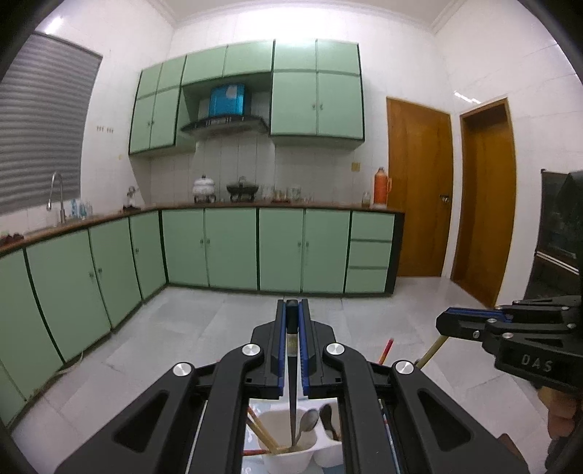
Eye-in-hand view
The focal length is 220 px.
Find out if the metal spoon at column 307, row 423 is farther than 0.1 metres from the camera yes
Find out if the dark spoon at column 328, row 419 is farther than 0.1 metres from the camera yes
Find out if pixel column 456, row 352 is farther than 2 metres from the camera no
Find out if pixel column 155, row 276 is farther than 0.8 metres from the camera yes
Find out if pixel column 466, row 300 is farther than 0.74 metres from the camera yes
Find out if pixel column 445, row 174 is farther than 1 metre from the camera yes
